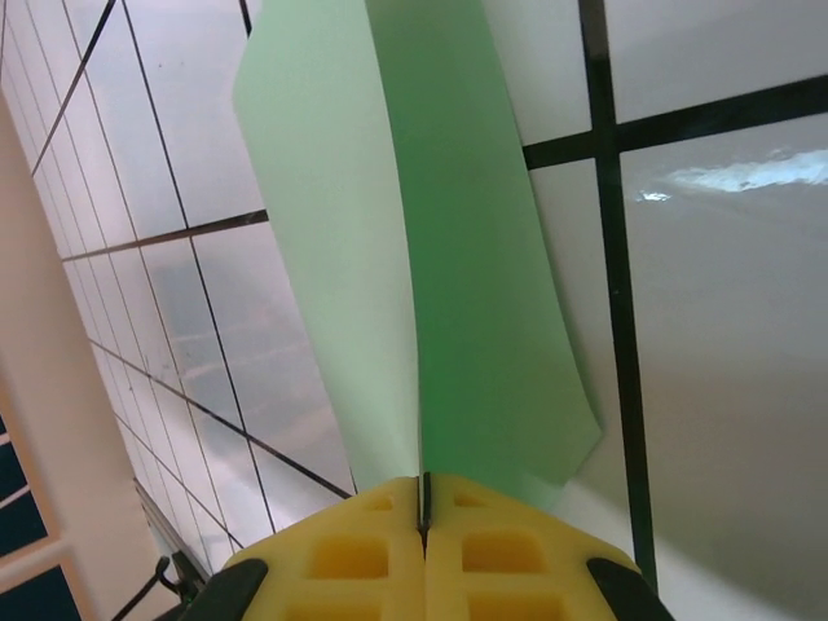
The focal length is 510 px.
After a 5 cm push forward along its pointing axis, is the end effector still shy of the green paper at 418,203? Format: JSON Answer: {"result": false}
